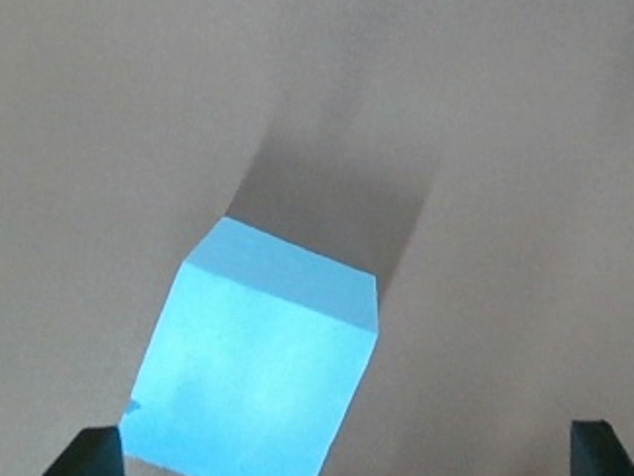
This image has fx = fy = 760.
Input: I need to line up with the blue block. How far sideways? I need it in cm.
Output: 2.6cm to the left
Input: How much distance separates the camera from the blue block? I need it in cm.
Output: 21.5cm
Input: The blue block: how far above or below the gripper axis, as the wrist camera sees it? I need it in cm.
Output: 0.4cm up
